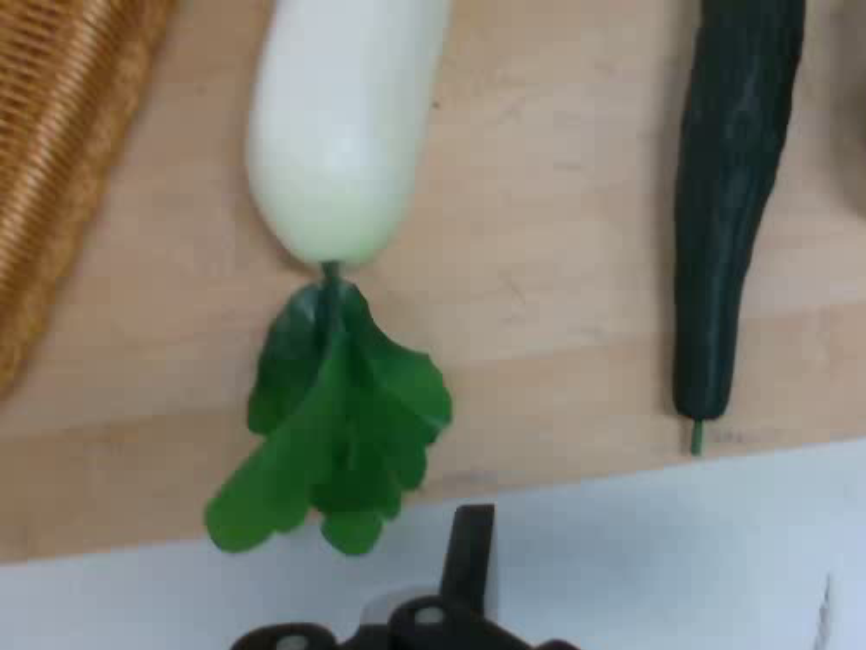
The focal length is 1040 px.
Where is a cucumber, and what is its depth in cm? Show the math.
Position in the image: (751, 38)
Endpoints: (674, 214), (758, 228)
Apparent size = sqrt((758 - 674)**2 + (228 - 214)**2) = 85 px
True size ~ 2.7 cm
Distance from the camera = focal length * true size / apparent size = 1040 * 2.7 / 85 = 33.0 cm
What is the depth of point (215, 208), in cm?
37.1
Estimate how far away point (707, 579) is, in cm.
34.4
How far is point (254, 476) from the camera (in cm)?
31.4
